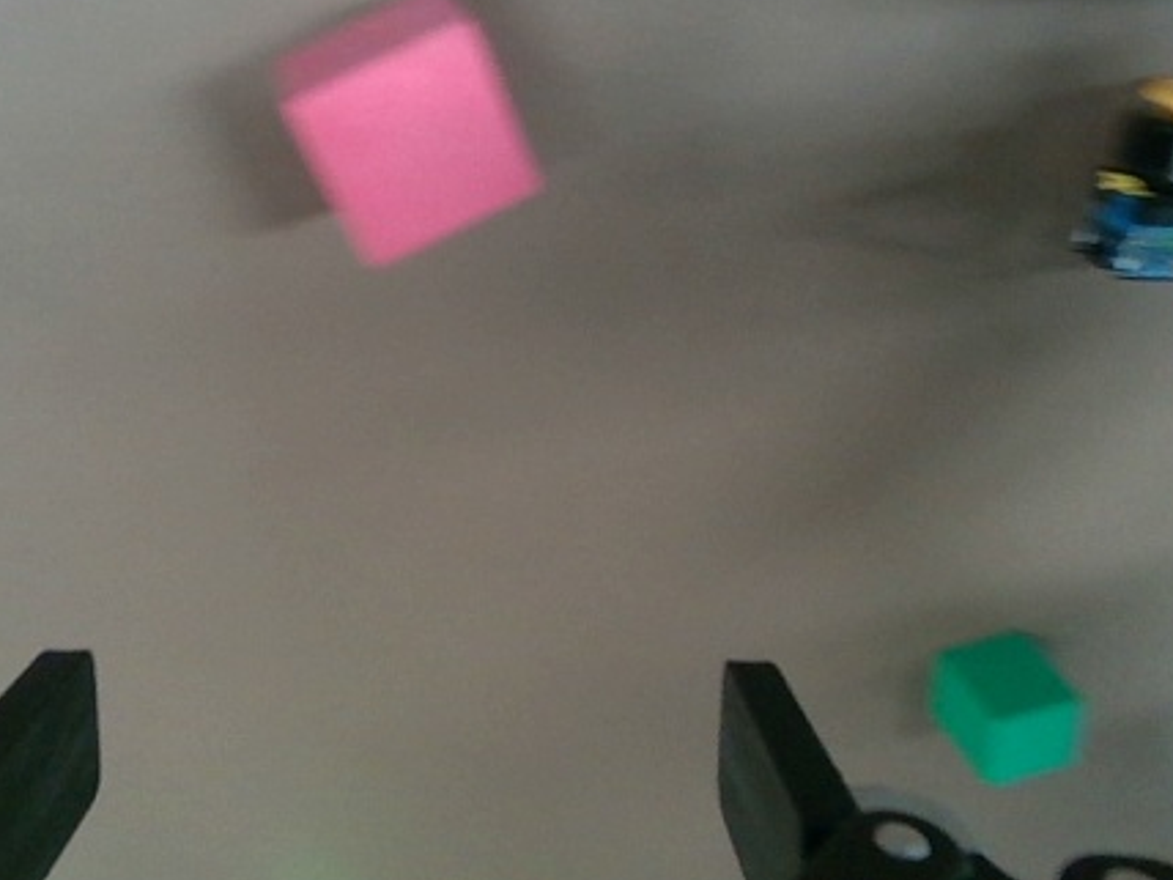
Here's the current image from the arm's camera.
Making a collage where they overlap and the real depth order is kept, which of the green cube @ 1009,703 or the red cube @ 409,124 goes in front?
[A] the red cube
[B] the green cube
A
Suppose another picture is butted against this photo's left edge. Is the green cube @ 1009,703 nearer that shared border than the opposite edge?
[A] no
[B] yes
A
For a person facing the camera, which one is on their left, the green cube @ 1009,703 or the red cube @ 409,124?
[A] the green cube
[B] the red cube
A
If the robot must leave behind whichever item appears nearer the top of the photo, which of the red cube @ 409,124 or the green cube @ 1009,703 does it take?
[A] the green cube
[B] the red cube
A
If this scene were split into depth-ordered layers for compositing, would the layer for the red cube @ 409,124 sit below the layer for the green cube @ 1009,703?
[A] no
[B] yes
A
